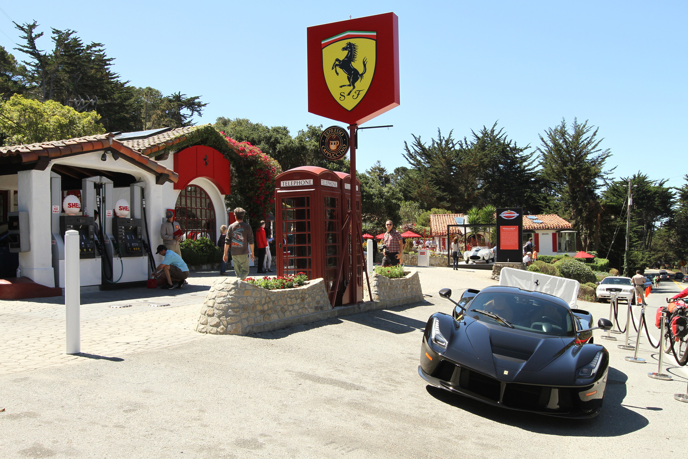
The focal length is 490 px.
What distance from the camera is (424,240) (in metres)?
38.1

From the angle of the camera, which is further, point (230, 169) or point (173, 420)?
point (230, 169)

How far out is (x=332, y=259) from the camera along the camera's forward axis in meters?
9.77

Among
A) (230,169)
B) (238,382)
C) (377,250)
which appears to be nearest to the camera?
(238,382)

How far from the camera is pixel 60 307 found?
8.88 meters

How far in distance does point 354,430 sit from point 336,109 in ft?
23.9

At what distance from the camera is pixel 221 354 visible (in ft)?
20.2

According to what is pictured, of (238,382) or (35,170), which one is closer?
(238,382)

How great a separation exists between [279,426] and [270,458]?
63cm

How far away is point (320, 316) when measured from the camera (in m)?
8.73

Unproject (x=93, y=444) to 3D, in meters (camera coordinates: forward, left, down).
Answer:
(3.55, 1.81, 1.55)

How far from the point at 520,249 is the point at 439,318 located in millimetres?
18920

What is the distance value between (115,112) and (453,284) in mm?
37276

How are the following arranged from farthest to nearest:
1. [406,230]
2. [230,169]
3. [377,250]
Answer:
1. [406,230]
2. [377,250]
3. [230,169]

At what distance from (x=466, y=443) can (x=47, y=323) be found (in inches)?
252

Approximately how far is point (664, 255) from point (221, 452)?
273 feet

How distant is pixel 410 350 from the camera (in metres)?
7.57

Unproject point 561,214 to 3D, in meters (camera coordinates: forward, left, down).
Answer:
(53.53, -23.71, -1.58)

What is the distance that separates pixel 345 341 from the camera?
759 centimetres

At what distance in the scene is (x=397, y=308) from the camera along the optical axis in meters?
11.2

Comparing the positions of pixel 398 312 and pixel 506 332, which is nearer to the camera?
pixel 506 332

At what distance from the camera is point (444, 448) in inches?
161

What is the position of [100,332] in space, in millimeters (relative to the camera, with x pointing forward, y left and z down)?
(6965, 3453, 1455)
